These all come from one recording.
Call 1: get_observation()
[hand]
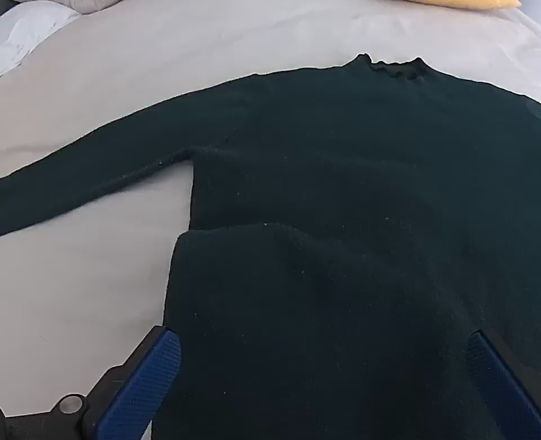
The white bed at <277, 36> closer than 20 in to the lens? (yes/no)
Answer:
No.
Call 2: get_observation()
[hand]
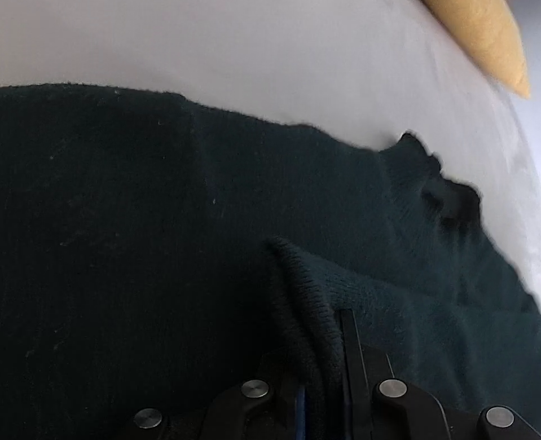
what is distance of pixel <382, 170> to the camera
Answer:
8.2 in.
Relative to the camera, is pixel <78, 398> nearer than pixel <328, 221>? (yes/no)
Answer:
Yes.
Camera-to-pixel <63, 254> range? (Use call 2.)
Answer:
3.8 in.
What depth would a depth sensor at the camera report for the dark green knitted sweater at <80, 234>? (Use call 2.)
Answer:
4.0 in.
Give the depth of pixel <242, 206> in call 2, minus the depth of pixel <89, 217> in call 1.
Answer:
-10.1 in.
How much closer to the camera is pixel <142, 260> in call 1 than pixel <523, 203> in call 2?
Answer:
4.6 in.
